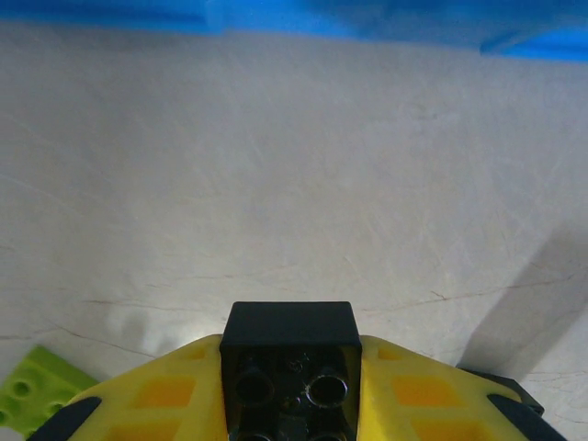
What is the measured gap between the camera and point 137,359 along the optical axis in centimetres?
15.6

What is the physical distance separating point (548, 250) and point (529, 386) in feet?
0.23

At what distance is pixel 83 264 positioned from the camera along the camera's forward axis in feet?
0.47

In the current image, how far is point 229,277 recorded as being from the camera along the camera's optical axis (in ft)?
0.49

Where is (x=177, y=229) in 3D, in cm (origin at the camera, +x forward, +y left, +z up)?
(14.4, 4.4, -0.3)

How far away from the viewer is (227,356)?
0.08 metres

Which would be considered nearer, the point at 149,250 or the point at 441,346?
the point at 149,250

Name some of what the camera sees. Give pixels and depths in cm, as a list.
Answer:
- black brick (292,323): 8.4 cm

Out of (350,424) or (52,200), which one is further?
(52,200)

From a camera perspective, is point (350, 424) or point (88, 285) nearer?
point (350, 424)

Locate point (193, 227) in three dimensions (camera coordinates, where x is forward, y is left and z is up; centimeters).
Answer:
(14.4, 3.8, -0.2)

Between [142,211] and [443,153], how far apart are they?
0.401 ft

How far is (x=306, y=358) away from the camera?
7.7 centimetres

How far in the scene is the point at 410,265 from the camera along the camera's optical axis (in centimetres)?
15.7

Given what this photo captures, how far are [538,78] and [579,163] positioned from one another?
0.137 ft

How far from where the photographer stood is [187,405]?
61 millimetres

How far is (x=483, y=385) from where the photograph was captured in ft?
0.21

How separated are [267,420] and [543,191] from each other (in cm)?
14.8
